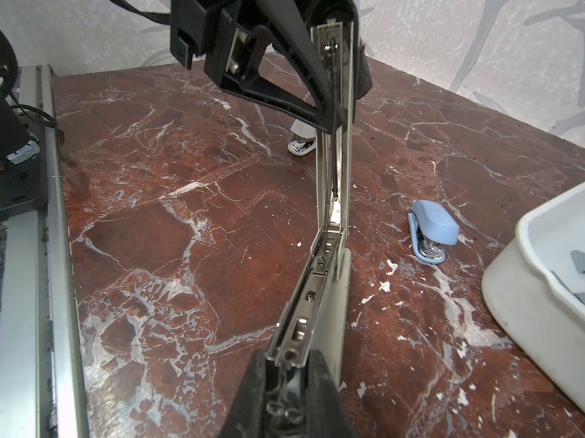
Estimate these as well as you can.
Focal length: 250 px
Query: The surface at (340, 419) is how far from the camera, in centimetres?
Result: 5.9 cm
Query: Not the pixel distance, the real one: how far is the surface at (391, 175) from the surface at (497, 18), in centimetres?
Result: 44.0 cm
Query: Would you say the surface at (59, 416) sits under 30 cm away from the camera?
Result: yes
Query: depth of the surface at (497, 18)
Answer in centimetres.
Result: 49.6 cm
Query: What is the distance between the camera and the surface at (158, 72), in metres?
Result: 0.490 m
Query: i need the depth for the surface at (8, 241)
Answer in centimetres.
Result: 20.9 cm
